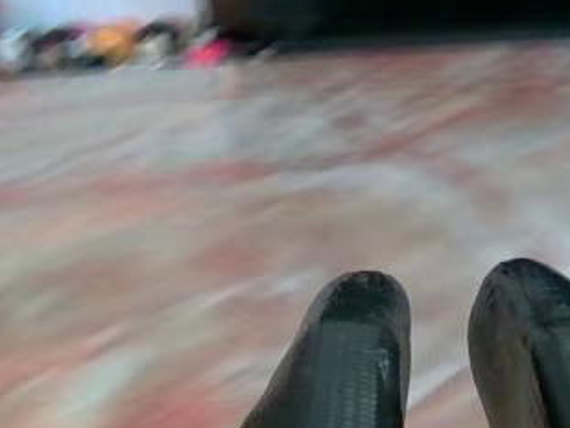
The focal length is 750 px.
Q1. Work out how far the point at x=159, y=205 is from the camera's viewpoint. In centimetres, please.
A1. 51 cm.

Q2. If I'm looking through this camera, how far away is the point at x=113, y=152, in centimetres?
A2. 66 cm.

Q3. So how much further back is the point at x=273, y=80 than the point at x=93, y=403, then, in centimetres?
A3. 53 cm.

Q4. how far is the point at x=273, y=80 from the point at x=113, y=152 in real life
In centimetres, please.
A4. 25 cm.

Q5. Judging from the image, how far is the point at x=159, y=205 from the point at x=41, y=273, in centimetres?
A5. 9 cm.

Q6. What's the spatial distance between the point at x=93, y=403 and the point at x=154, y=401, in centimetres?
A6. 3 cm.

